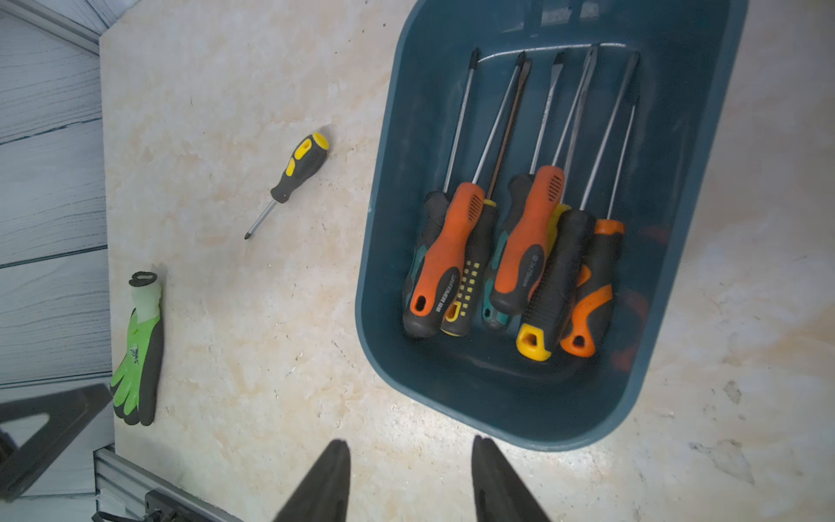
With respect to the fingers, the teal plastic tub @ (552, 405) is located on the right.
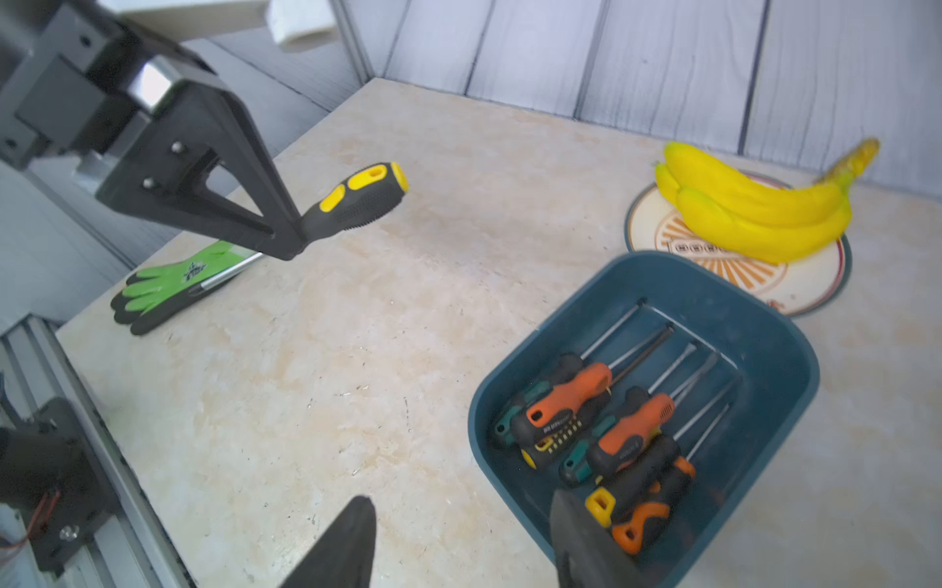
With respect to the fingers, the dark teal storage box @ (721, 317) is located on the right.
